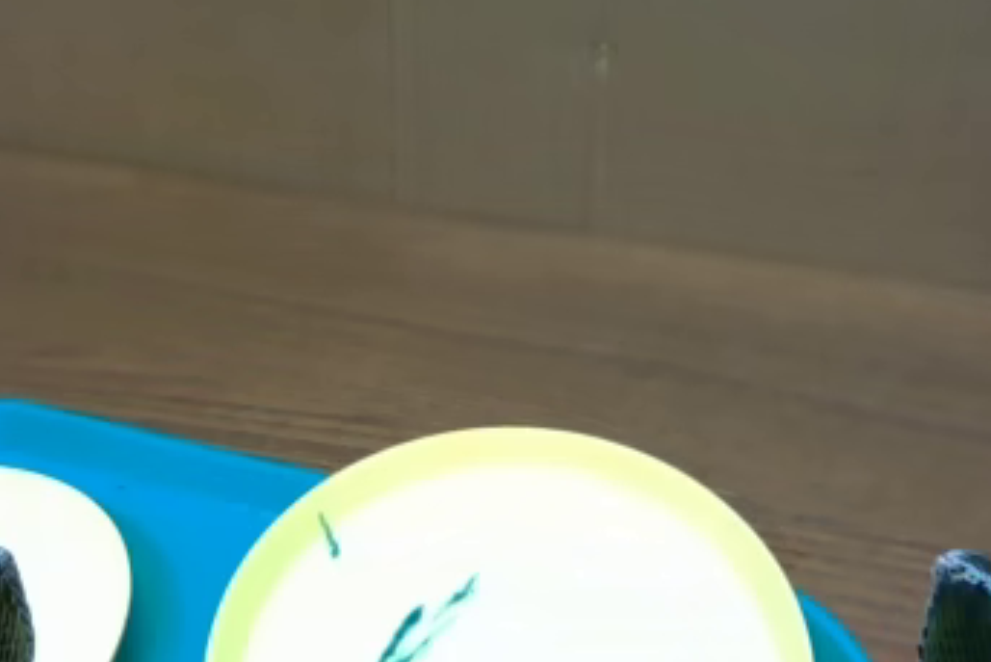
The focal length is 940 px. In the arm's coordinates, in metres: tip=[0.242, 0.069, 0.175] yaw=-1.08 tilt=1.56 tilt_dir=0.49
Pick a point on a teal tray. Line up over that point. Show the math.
Teal tray: pixel (195, 495)
Going straight down, the gripper lands: below the picture
Gap right in the picture ≈ -0.117 m
Gap up in the picture ≈ 0.242 m
Picture right, in the arm's axes = (cos(yaw), sin(yaw)) = (cos(-1.08), sin(-1.08)) = (0.471, -0.882)
Picture up, in the arm's axes = (-sin(yaw), cos(yaw)) = (0.882, 0.471)
Move = gap right · picture right + gap up · picture up = -0.117 · (0.471, -0.882) + 0.242 · (0.882, 0.471) = (0.158, 0.217) m
Goal = tip + move = (0.242, 0.069) + (0.158, 0.217) = (0.400, 0.286) m
Distance to move = √(0.158² + 0.217²) = 0.268 m
Lined up already (within 0.02 m)? 0.268 ≥ 0.02, so no
